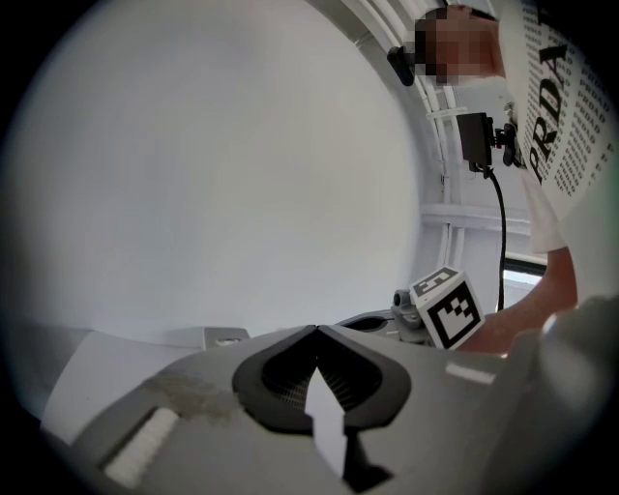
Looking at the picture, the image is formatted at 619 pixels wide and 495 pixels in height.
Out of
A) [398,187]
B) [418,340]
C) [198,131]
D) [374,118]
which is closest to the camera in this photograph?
[418,340]

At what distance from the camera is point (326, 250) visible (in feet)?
1.83

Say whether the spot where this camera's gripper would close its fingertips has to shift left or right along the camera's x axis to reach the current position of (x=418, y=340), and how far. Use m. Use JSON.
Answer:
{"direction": "right", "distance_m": 0.105}

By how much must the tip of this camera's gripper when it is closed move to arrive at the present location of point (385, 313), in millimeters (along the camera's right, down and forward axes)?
(102, 43, 82)

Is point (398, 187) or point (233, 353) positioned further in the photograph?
point (398, 187)

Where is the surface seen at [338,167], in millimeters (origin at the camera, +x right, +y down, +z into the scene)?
(112, -325, 534)

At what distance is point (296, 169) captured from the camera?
1.366 ft

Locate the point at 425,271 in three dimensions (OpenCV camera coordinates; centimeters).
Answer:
(141.0, 27.8, 152.5)

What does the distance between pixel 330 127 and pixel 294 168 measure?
0.27 m

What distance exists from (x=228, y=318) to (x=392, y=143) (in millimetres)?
1366

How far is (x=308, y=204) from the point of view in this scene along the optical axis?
1.532ft

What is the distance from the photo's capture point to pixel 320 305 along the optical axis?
58.3cm

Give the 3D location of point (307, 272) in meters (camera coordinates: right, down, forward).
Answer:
(-0.014, 0.083, 0.509)

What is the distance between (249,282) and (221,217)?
187 mm

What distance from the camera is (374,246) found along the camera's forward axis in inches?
32.26

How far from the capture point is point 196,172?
254mm

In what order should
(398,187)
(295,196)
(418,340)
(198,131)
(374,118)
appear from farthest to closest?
1. (398,187)
2. (374,118)
3. (295,196)
4. (198,131)
5. (418,340)

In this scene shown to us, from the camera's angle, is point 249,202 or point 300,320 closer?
point 249,202

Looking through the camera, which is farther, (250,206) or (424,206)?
(424,206)

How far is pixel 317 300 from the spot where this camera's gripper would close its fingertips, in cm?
48.3

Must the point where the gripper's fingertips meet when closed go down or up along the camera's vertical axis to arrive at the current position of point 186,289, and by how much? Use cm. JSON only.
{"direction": "down", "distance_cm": 4.2}

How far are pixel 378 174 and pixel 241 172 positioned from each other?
75.6cm

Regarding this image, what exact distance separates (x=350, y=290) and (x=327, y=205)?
17.53 inches

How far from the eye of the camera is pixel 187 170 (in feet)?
0.79

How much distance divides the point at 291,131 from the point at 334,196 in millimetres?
275

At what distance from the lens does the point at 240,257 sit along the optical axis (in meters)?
0.35

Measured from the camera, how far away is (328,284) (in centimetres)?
59.5
